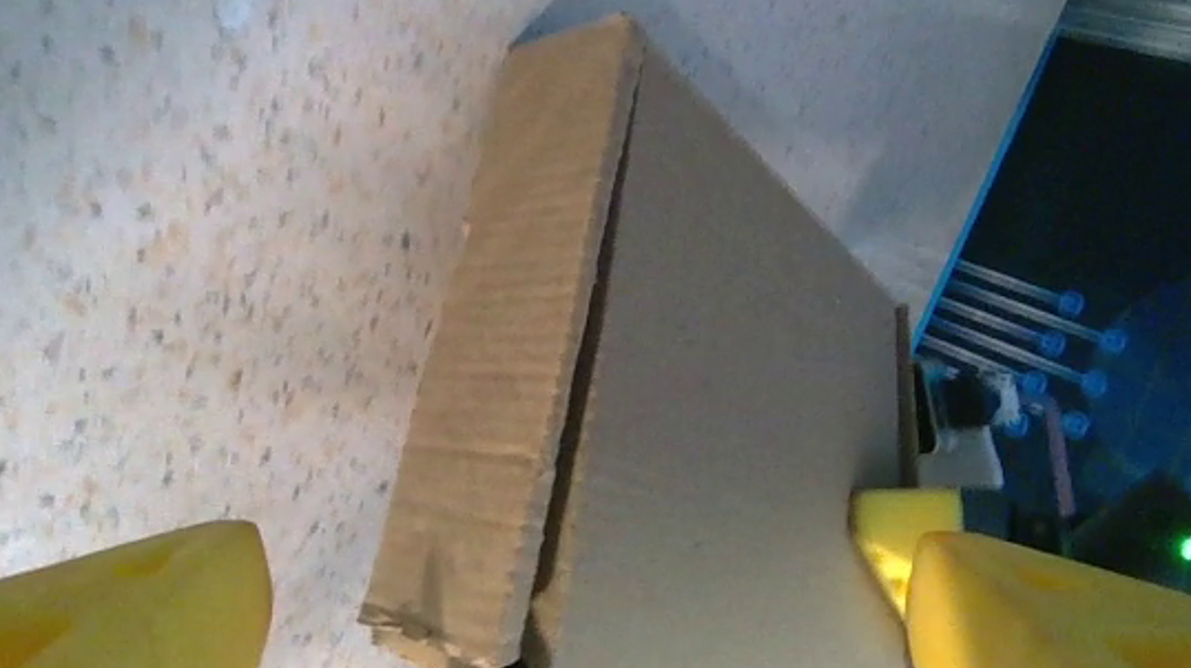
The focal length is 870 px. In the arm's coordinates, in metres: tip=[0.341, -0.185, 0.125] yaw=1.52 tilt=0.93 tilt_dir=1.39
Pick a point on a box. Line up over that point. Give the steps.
Box: at (667, 385)
Where the gripper would land: (82, 239)
Gap right in the picture ≈ 0.082 m
Gap up in the picture ≈ -0.052 m
Picture right, in the arm's axes = (cos(yaw), sin(yaw)) = (cos(1.52), sin(1.52)) = (0.051, 0.999)
Picture up, in the arm's axes = (-sin(yaw), cos(yaw)) = (-0.999, 0.051)
Move = gap right · picture right + gap up · picture up = 0.082 · (0.051, 0.999) + (-0.052) · (-0.999, 0.051) = (0.056, 0.079) m
Target = tip + move = (0.341, -0.185) + (0.056, 0.079) = (0.397, -0.106) m
Length of the move = √(0.056² + 0.079²) = 0.097 m
Lined up before the move (within 0.02 m)? 0.097 ≥ 0.02, so no
